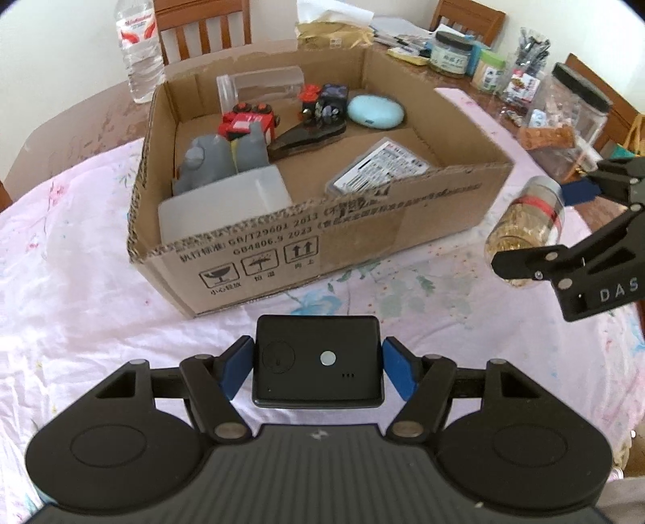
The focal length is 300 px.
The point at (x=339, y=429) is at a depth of 6.0 cm.
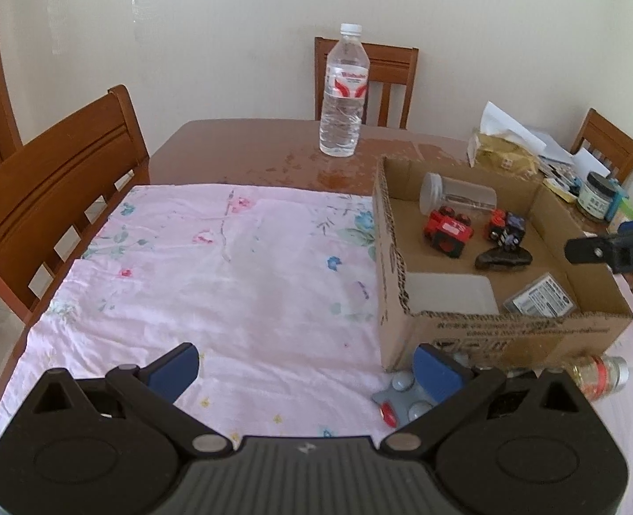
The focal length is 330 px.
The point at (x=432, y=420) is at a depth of 6.7 cm.
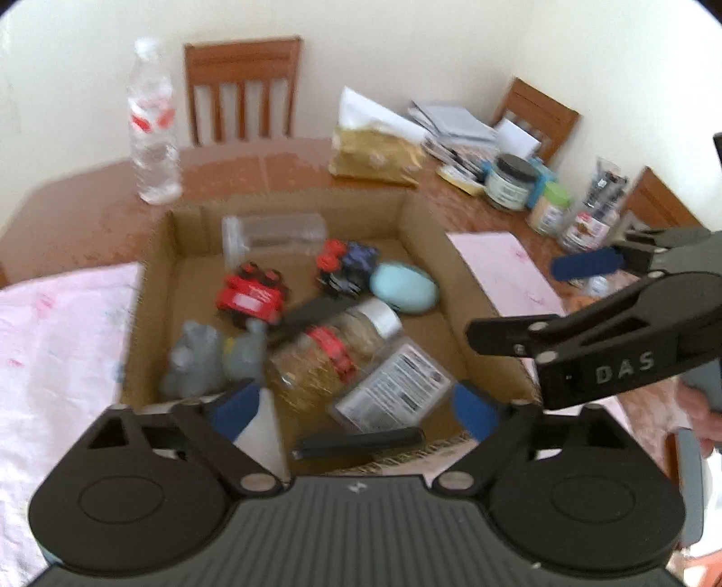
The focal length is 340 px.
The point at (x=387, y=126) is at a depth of 41.7 cm.
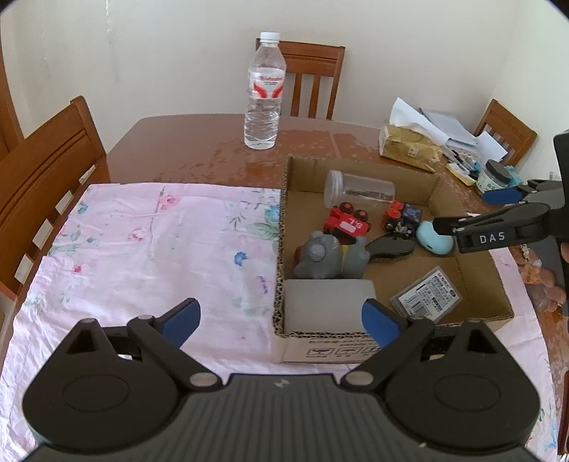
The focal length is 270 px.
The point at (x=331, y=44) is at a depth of 93.2 cm.
